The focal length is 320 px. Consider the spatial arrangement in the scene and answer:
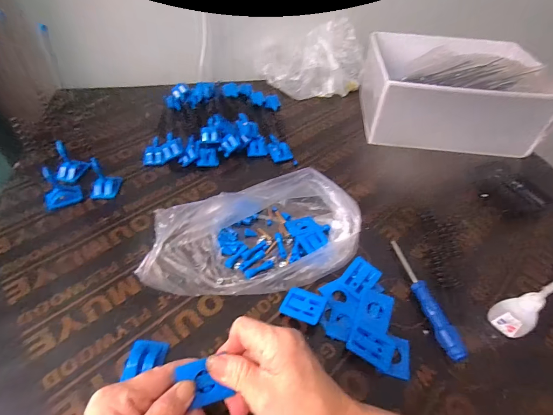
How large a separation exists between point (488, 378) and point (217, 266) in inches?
12.38

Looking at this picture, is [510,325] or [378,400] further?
[510,325]

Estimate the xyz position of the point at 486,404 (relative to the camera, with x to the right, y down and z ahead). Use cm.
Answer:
(20.5, 19.2, 30.7)

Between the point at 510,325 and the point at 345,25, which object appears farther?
the point at 345,25

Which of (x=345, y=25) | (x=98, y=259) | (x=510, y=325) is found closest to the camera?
(x=510, y=325)

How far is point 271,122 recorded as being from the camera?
0.637 meters

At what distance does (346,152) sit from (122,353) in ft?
1.515

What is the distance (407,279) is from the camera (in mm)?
391

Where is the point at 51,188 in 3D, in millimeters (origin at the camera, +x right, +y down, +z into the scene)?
(-333, -28, 468)

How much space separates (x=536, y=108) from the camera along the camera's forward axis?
20.22 inches

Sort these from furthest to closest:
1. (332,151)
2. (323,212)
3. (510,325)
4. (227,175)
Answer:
(332,151) → (227,175) → (323,212) → (510,325)

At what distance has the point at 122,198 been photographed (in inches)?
18.59

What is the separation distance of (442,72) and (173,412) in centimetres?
72.1

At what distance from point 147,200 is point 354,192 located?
0.321m

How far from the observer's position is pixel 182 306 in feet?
1.172

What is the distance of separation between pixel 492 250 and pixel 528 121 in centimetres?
25.5

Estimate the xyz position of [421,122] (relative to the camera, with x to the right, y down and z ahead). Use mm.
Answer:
(260, -153, 564)

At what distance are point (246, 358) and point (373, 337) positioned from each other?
14.5 cm

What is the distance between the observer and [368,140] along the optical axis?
0.603 meters

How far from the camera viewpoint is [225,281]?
38.0 centimetres

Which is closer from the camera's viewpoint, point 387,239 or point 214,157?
point 387,239

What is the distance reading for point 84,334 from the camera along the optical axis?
0.334 metres

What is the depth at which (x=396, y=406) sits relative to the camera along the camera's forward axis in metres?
0.297
